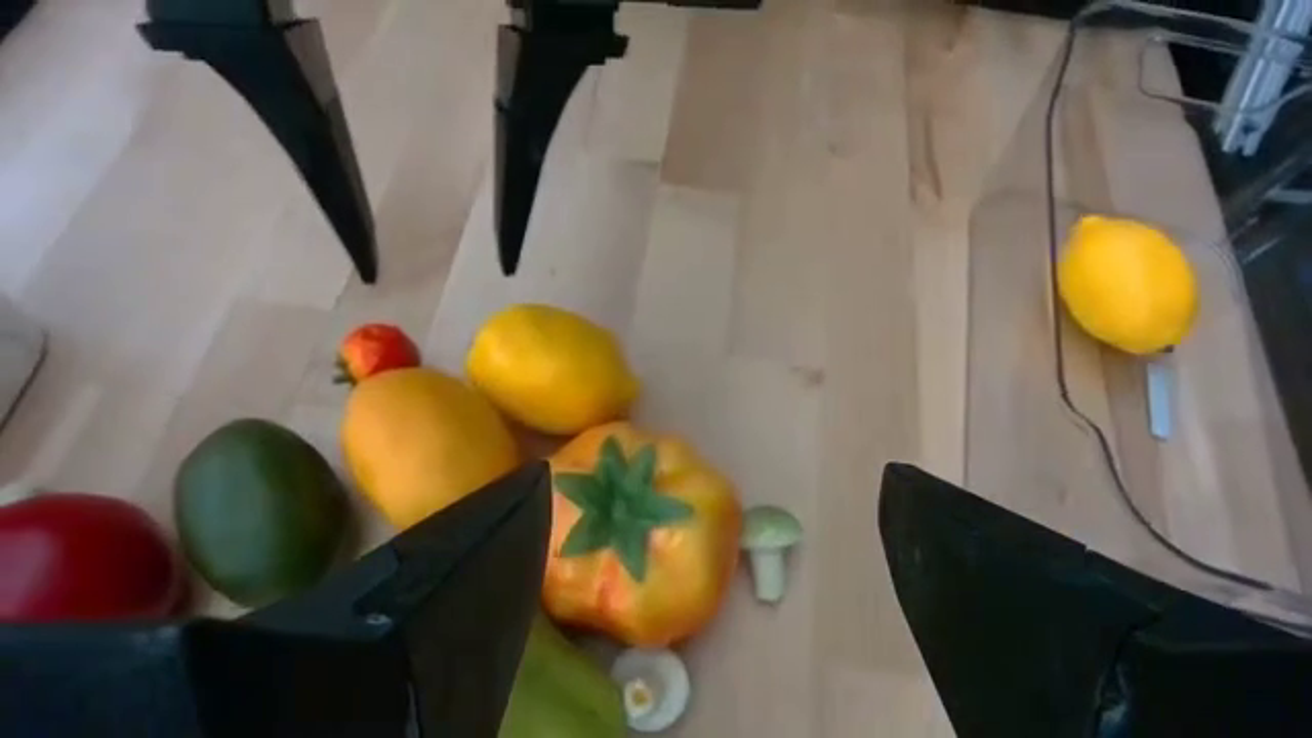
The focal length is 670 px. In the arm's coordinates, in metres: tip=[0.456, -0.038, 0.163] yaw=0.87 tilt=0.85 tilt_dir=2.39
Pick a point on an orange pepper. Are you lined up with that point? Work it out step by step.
Orange pepper: pixel (636, 527)
Going straight down, the gripper lands at: (672, 611)
Error right in the image ≈ -0.013 m
Error up in the image ≈ 0.025 m
Image right, in the arm's axes = (cos(yaw), sin(yaw)) = (cos(0.87), sin(0.87)) = (0.645, 0.764)
Image up, in the arm's axes = (-sin(yaw), cos(yaw)) = (-0.764, 0.645)
Move = error right × image right + error up × image up = -0.013 × (0.645, 0.764) + 0.025 × (-0.764, 0.645) = (-0.027, 0.006) m
Goal = tip + move = (0.456, -0.038) + (-0.027, 0.006) = (0.429, -0.032) m
Distance to move = √((-0.027)² + 0.006²) = 0.028 m
Lined up (within 0.02 m)? 0.028 ≥ 0.02, so no
